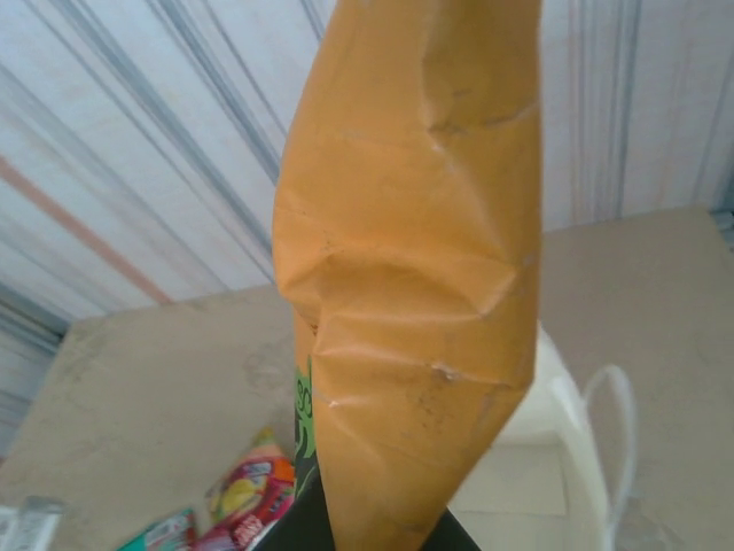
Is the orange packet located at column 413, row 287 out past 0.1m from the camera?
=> No.
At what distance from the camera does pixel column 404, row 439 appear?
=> The z-distance from the camera to pixel column 404, row 439 is 0.068m.
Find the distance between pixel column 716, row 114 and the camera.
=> Pixel column 716, row 114 sits 0.476m from the camera.
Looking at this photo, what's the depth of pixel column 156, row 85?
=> The distance from the camera to pixel column 156, row 85 is 0.489m.
